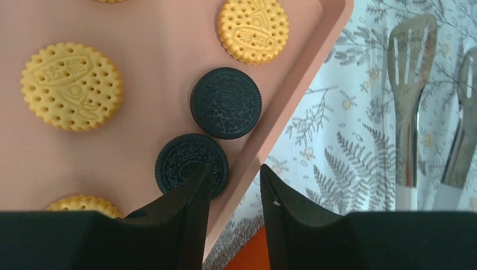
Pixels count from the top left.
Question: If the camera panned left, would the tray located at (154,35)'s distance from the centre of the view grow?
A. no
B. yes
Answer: A

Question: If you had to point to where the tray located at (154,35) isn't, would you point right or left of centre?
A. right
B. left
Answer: A

